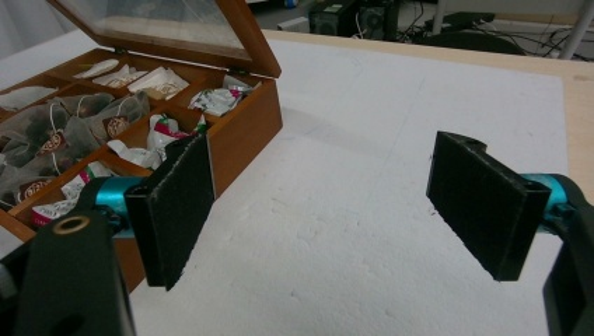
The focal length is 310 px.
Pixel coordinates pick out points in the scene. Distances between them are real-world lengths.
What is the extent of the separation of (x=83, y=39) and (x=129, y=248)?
0.567 meters

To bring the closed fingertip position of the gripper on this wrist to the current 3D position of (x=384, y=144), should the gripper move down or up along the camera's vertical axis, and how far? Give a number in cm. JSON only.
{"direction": "up", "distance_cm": 2.6}

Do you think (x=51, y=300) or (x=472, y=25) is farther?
(x=472, y=25)

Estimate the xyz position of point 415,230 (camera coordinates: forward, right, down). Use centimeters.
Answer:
(19.9, 7.8, 4.1)

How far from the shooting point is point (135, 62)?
0.337 metres

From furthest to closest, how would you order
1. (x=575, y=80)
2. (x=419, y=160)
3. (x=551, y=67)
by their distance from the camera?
(x=551, y=67)
(x=575, y=80)
(x=419, y=160)

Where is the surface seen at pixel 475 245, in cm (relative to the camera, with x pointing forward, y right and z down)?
(8.5, 5.0, 2.2)

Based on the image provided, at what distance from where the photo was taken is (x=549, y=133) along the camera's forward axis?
0.250 meters

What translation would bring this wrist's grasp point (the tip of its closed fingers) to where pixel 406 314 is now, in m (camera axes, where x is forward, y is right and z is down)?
(0.050, 0.050, 0.072)

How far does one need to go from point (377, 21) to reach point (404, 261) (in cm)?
167.2

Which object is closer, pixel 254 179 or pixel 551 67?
pixel 254 179

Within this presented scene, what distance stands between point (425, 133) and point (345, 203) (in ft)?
0.347

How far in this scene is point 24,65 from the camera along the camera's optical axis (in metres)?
0.497

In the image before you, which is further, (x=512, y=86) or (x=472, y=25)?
(x=472, y=25)

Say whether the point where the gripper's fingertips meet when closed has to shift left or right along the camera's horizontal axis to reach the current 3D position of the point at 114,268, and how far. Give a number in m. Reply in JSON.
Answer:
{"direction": "left", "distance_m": 0.041}

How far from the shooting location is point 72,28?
1721 mm

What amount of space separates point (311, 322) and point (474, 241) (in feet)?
0.358

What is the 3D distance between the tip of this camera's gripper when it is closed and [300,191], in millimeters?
123

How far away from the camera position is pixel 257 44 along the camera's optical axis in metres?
0.231

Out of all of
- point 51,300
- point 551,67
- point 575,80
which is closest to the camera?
point 51,300

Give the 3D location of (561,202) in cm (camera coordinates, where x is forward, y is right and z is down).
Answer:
(7.4, 6.5, 0.9)

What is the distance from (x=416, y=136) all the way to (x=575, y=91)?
0.176 m

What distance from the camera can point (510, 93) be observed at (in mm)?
297

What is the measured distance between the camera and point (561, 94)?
0.287 meters

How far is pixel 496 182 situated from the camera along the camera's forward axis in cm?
7.6

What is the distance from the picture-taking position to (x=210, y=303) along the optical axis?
0.178 metres

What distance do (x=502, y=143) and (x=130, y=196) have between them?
0.273m
